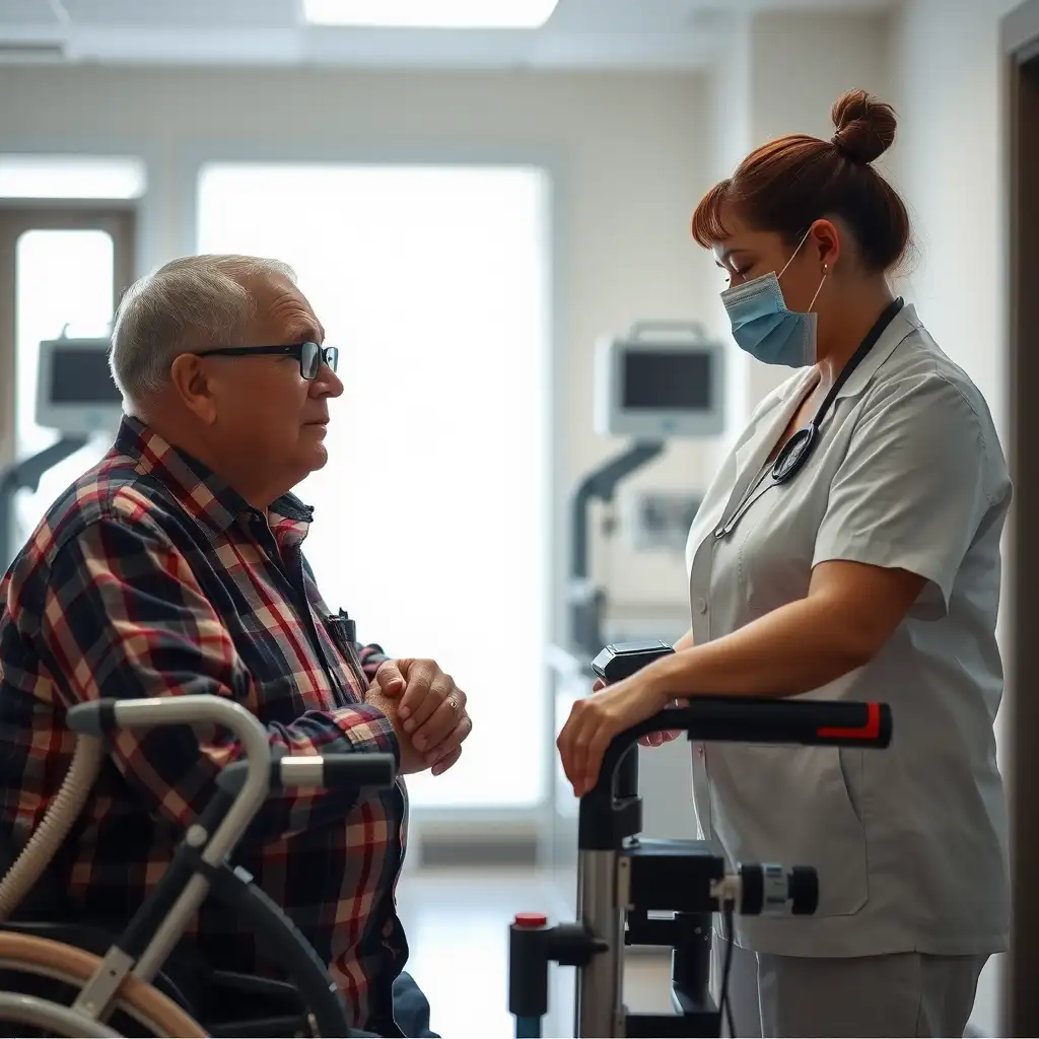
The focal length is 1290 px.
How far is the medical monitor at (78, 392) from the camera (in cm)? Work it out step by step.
Edge pixels: (78, 338), (78, 434)
Real span ≈ 27.4 cm
Span in the image = 434 − 338 = 96 px
Depth = focal length × real span / span in the image = 1290 × 27.4 / 96 = 368.2 cm
